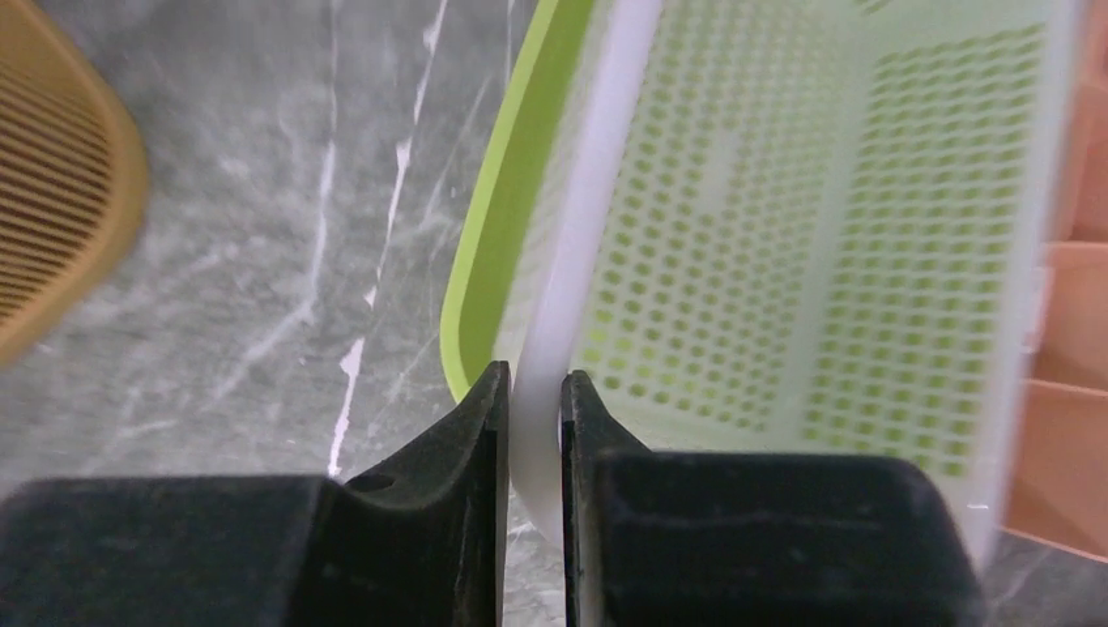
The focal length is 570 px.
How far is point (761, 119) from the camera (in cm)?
28.8
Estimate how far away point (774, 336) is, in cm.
28.3
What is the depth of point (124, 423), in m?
0.296
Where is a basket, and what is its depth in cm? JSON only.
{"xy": [755, 229], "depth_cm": 28.4}
